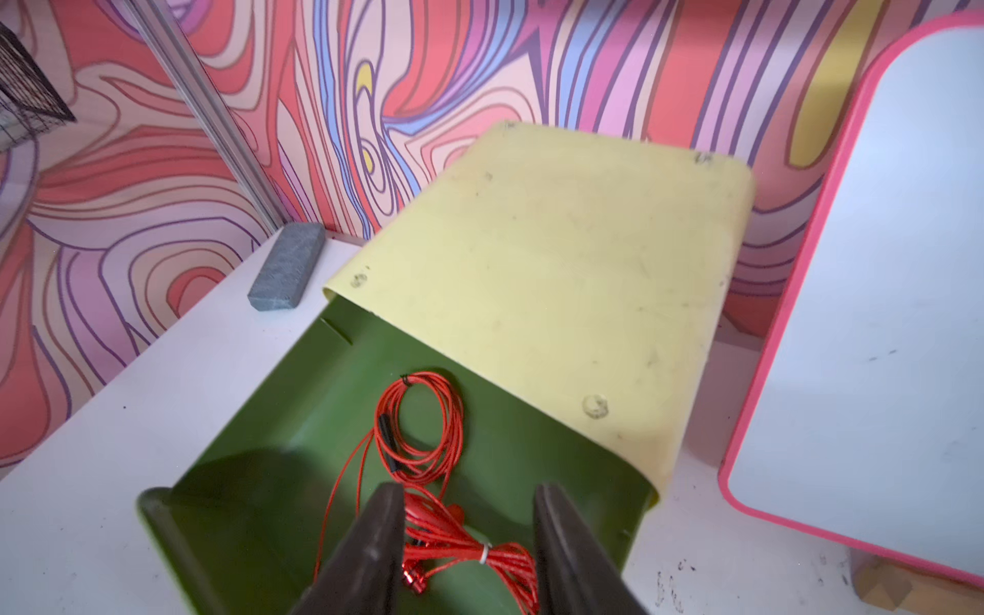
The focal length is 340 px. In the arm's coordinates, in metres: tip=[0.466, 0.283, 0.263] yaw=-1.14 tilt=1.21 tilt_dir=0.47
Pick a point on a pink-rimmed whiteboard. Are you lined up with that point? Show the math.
Pink-rimmed whiteboard: pixel (856, 455)
Where the gripper would land if it went straight down: (497, 565)
Gap right in the picture ≈ 0.222 m
Gap up in the picture ≈ 0.057 m
Picture right, in the arm's axes = (cos(yaw), sin(yaw)) = (cos(-1.14), sin(-1.14)) = (0.418, -0.909)
Picture up, in the arm's axes = (-sin(yaw), cos(yaw)) = (0.909, 0.418)
Move = gap right × picture right + gap up × picture up = 0.222 × (0.418, -0.909) + 0.057 × (0.909, 0.418) = (0.145, -0.178) m
Target = tip + move = (0.466, 0.283) + (0.145, -0.178) = (0.611, 0.105) m
Distance to move = √(0.145² + (-0.178)²) = 0.230 m
Lined up (within 0.02 m)? 0.230 ≥ 0.02, so no
